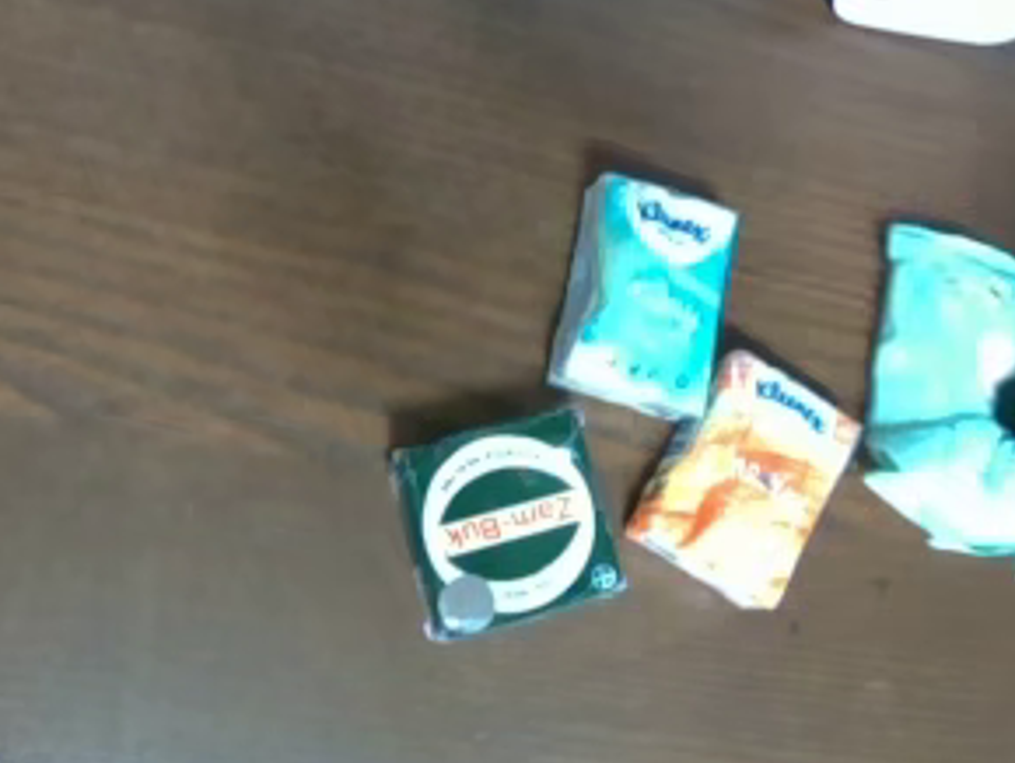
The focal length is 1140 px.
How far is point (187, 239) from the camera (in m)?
0.38
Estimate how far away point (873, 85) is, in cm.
45.3
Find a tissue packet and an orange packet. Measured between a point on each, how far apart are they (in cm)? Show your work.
Tissue packet: at (649, 274), depth ≈ 37.9 cm
Orange packet: at (750, 474), depth ≈ 37.5 cm
Difference in the image plane ≈ 7.4 cm
Depth difference = 37.9 − 37.5 = 0.4 cm
Distance = √(difference in the image plane² + depth difference²) = √(7.4² + 0.4²) = 7.4 cm
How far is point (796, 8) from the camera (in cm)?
45.1
